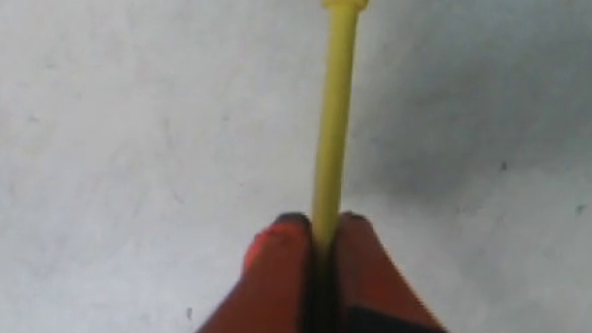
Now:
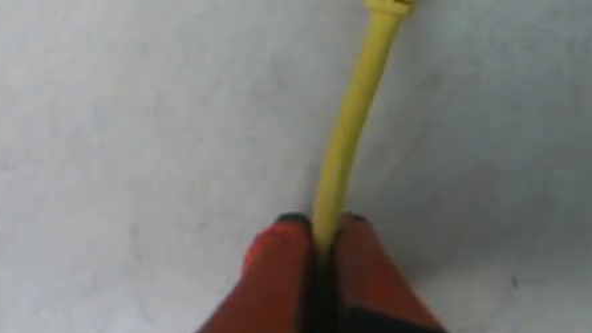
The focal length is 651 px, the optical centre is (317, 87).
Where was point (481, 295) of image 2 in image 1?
[476, 177]
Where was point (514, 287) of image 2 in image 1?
[506, 170]
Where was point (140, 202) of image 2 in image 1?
[171, 97]
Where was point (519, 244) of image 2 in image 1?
[512, 133]
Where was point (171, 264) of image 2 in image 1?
[201, 151]
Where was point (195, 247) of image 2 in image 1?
[222, 136]
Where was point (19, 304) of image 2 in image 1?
[67, 186]
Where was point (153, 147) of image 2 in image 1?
[182, 48]
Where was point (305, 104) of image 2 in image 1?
[320, 8]
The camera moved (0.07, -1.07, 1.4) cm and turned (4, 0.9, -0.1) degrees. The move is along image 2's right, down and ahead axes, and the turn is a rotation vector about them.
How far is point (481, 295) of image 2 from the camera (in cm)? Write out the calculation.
In image 1: (476, 177)
Lens distortion: small
With the camera's turn undone = (476, 177) rotated by (-4, -0.9, 0.1) degrees = (467, 224)
Disparity in y = 224 - 295 = -71 px
Pixels from centre = 224 - 87 = 137 px
Depth = (focal length · move down - pixels from centre · move ahead) / disparity = (651 · (-1.07) - 137 · 1.4) / (-71) = (-696.57 - 191.8) / (-71) = -888.37 / (-71) = 12.5 cm
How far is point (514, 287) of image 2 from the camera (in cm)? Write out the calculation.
In image 1: (506, 170)
Lens distortion: small
With the camera's turn undone = (506, 170) rotated by (-4, -0.9, 0.1) degrees = (497, 217)
Disparity in y = 217 - 287 = -70 px
Pixels from centre = 217 - 87 = 130 px
Depth = (focal length · move down - pixels from centre · move ahead) / disparity = (651 · (-1.07) - 130 · 1.4) / (-70) = (-696.57 - 182) / (-70) = -878.57 / (-70) = 12.6 cm
